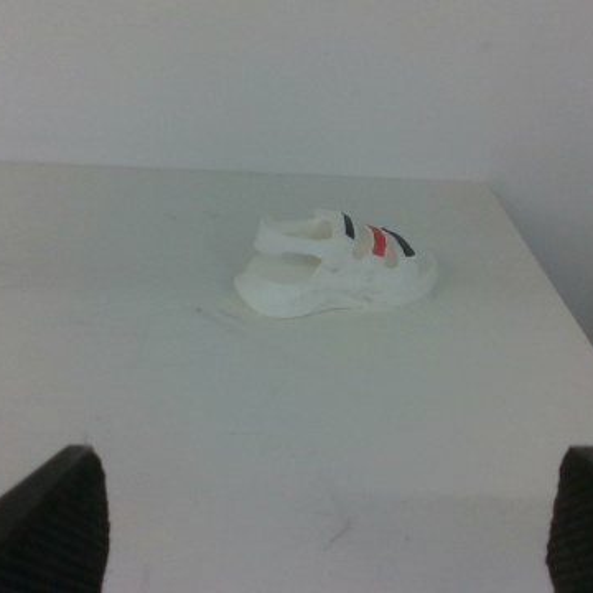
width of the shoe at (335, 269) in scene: 61 millimetres.
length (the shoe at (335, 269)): 106 millimetres.
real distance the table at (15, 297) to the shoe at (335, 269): 195 millimetres.
